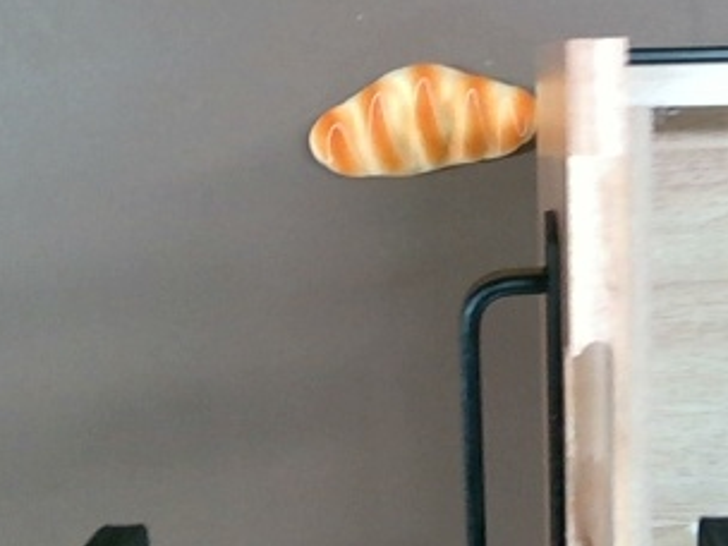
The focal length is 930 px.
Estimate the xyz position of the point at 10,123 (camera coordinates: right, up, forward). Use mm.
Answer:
(-214, 93, 594)

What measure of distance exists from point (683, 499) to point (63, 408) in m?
0.408

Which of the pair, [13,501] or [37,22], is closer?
[37,22]

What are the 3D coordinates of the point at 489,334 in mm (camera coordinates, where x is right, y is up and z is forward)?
(80, -38, 588)

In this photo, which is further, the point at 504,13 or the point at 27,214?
the point at 27,214

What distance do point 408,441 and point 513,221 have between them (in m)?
0.158

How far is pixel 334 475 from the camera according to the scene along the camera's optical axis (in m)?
0.621

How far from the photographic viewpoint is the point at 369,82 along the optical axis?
1.846 feet

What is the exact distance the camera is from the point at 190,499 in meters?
0.635

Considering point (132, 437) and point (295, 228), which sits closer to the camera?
point (295, 228)

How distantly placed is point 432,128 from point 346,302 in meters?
0.130

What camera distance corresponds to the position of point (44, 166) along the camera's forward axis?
0.598 metres

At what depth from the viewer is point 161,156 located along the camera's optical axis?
58.8cm

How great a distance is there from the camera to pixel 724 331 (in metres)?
0.363

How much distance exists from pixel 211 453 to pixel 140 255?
136 millimetres

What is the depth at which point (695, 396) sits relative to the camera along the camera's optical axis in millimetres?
371

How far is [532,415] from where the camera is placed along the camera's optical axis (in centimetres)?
59.7

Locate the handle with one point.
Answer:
[484,496]
